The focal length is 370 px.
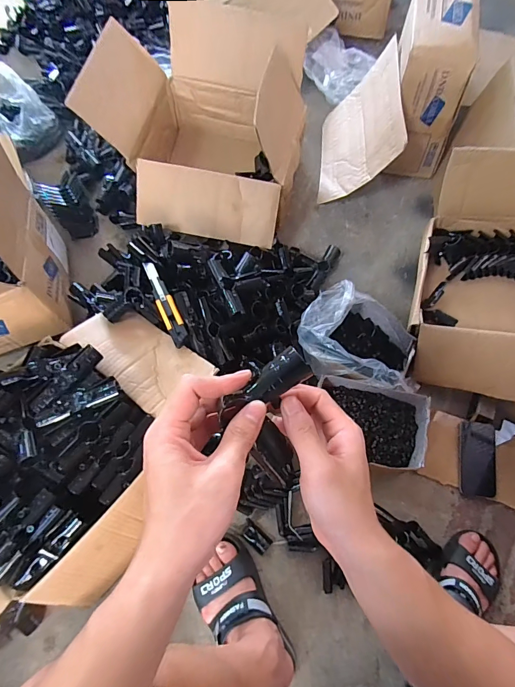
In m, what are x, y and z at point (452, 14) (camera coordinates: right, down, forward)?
(0.417, -0.685, 0.825)

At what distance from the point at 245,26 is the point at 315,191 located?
1.206 ft

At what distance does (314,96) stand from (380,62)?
0.250 metres

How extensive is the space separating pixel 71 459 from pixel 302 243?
681 mm

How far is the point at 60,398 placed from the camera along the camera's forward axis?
61.3cm

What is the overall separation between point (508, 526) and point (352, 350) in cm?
45.3

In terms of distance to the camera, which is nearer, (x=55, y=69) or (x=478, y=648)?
(x=478, y=648)

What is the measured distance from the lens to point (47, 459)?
0.588 metres

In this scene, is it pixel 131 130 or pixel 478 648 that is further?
pixel 131 130

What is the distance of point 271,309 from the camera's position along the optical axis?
2.394ft

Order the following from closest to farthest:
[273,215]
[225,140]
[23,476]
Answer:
[23,476] < [273,215] < [225,140]

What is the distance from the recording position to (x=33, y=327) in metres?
0.773

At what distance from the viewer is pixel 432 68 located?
80.5 cm

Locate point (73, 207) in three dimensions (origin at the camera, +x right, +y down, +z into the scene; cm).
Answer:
(-43.8, -31.9, 98.6)

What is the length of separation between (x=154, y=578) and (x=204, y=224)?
2.529 ft

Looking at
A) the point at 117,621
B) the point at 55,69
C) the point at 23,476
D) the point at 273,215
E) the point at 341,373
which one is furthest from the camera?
the point at 55,69

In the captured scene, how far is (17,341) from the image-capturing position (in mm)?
793

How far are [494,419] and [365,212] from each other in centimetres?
60.0

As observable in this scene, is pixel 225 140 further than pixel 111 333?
Yes

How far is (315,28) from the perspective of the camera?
1.166m

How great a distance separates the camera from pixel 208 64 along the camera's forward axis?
97.5cm

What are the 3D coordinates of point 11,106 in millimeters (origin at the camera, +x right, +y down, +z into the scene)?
(-626, -598, 1097)

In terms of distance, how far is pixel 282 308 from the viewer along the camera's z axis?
2.428ft
